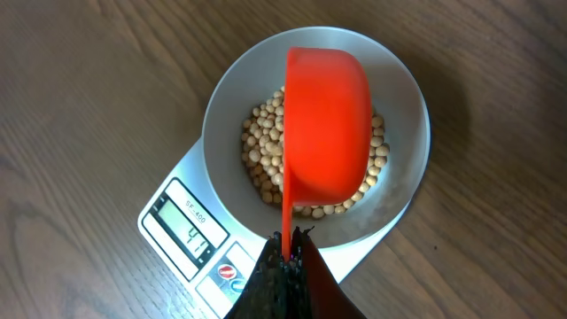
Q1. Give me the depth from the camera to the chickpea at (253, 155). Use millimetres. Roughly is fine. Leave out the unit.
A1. 185

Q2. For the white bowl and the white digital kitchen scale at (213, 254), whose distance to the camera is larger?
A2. white digital kitchen scale

